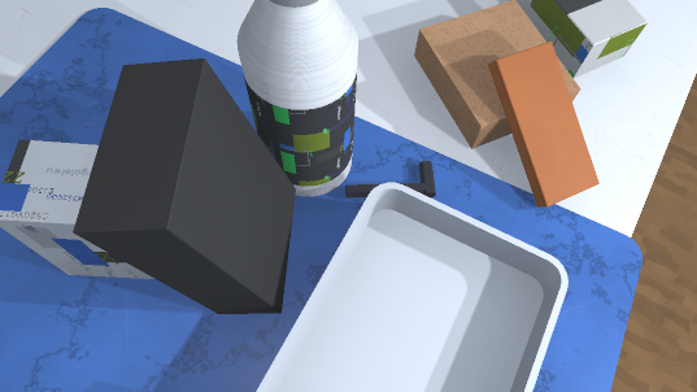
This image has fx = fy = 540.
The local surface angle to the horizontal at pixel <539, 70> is 26 degrees.
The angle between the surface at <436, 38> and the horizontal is 0 degrees.
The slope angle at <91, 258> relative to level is 90 degrees.
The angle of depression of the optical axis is 64 degrees.
